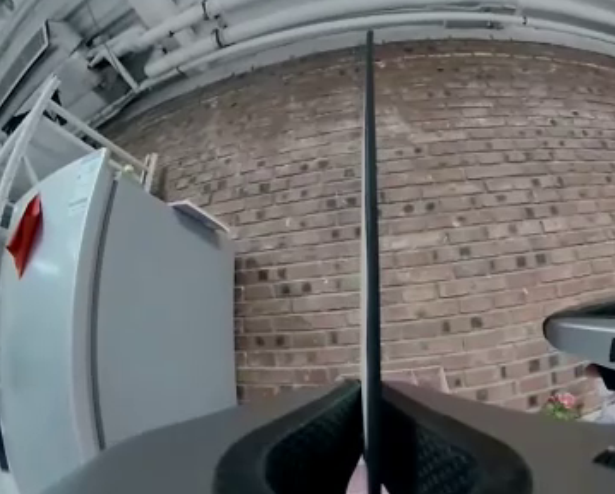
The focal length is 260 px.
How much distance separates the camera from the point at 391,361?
733 mm

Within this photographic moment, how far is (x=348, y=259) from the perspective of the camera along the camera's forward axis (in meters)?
0.86

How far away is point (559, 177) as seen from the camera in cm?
68.9

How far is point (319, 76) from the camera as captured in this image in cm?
114.5

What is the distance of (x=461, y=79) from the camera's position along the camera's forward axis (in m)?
0.92

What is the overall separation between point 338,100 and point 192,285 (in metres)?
0.95

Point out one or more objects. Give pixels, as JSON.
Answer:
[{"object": "notebook", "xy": [369, 206]}]

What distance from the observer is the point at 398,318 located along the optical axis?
0.76 metres

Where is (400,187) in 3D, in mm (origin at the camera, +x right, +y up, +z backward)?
(325, 215, -871)

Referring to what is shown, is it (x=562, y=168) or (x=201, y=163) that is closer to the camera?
(x=562, y=168)

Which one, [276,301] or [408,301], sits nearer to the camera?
[408,301]

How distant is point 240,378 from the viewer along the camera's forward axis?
0.86 meters

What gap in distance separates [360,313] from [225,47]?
1.38 metres

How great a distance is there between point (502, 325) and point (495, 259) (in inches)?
8.55

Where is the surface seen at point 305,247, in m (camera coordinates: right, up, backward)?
(-0.007, -0.003, -0.917)

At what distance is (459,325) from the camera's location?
695 mm

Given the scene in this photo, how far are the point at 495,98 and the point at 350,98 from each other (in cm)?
65.0

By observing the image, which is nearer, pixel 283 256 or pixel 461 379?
pixel 461 379
